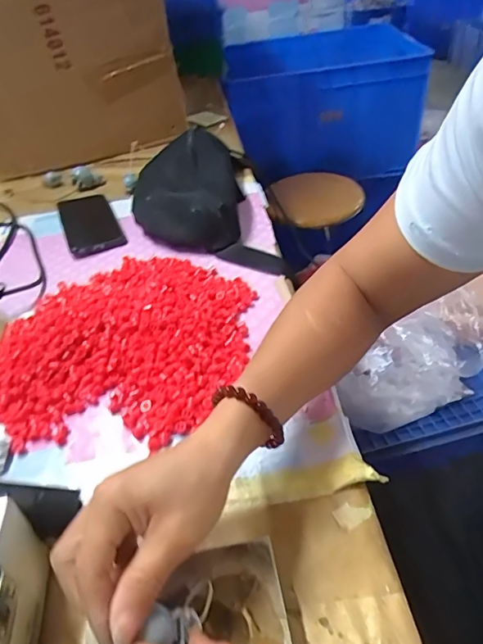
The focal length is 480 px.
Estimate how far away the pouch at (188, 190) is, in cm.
64.2
